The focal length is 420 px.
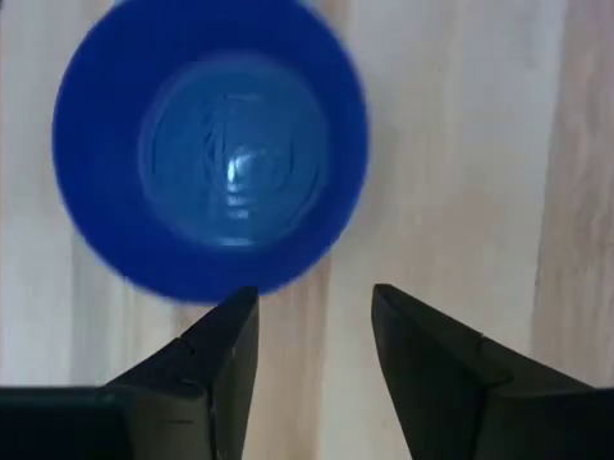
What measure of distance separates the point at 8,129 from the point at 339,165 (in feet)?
0.569

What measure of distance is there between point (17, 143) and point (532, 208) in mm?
251

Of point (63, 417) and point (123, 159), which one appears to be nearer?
point (63, 417)

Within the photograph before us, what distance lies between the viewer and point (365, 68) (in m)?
0.186

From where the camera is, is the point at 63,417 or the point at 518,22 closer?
the point at 63,417

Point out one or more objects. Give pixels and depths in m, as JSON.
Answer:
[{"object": "blue bowl", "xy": [210, 147], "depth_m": 0.194}]

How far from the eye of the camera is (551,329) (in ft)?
0.607

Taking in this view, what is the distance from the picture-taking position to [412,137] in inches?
7.32

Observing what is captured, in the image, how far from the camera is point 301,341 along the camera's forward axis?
0.645 ft

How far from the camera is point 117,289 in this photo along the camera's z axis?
0.205 metres

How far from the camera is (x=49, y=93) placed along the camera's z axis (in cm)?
20.2

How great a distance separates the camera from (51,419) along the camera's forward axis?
0.112 ft

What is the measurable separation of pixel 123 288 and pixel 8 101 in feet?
0.376

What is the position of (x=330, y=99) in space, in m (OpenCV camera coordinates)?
(0.010, -0.054, 0.172)

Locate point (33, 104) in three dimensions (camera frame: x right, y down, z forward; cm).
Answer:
(-14.0, -6.5, 20.3)

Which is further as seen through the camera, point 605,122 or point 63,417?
point 605,122

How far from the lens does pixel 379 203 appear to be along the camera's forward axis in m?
0.189

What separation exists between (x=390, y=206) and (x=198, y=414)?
0.490 ft
